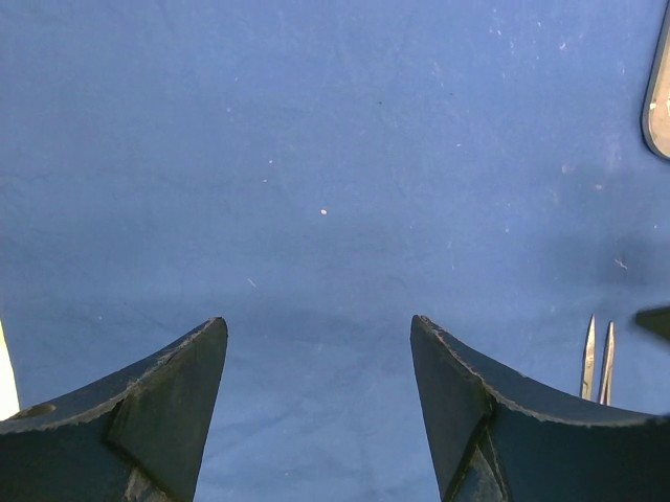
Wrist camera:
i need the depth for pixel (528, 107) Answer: It's 12.7 inches away.
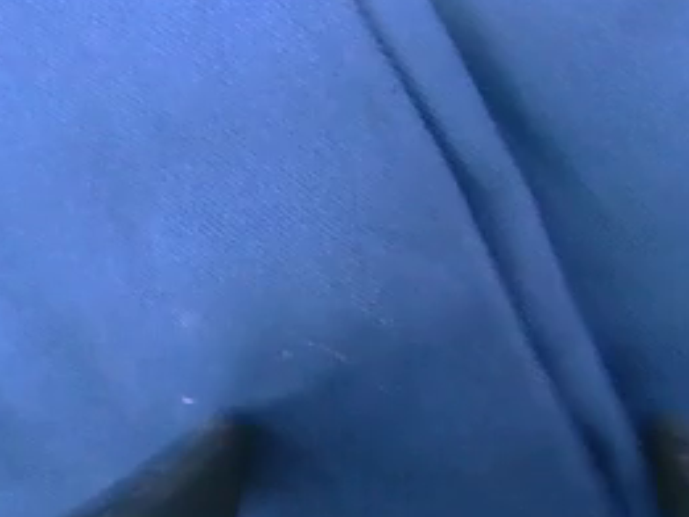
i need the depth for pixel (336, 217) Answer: It's 5.4 inches away.
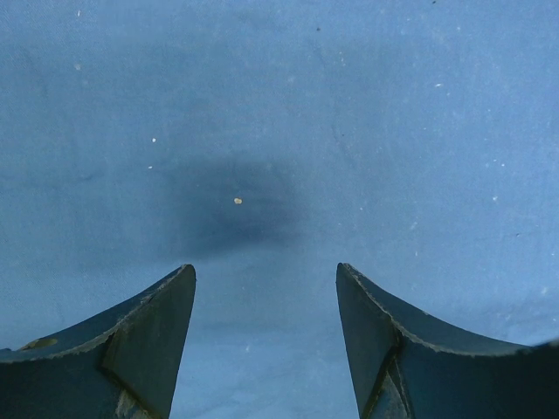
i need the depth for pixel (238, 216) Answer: It's 7.0 inches away.
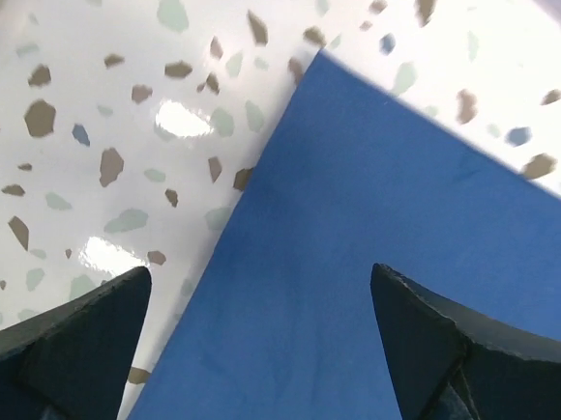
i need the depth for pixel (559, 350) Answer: It's 2.6 inches away.
